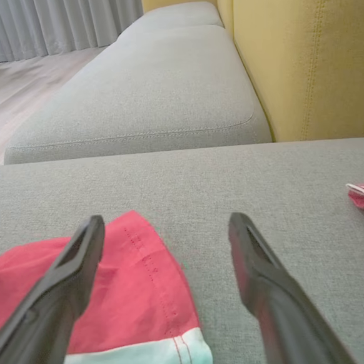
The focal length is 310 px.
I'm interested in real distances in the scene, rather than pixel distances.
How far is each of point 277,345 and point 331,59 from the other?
0.481 m

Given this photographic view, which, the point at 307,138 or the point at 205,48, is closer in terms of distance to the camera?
the point at 307,138

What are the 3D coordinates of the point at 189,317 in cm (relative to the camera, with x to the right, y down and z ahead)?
(0.5, 7.9, 17.7)

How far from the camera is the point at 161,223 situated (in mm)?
284

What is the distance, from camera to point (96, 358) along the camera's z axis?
0.517 ft

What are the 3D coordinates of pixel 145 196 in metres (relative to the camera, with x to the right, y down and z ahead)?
(-0.039, 0.015, 0.326)

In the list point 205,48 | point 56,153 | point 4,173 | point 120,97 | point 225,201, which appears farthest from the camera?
point 205,48

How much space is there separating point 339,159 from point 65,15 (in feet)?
12.821

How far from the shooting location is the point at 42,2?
3391 mm

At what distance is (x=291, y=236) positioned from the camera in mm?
256

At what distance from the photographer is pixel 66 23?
3.497m

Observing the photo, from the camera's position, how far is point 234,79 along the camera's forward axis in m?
0.743

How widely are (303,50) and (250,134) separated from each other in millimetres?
163

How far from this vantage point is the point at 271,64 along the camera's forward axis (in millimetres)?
631

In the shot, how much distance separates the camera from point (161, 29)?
146.0cm

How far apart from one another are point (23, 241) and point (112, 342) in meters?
0.169

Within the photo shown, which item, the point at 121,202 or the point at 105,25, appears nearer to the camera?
the point at 121,202
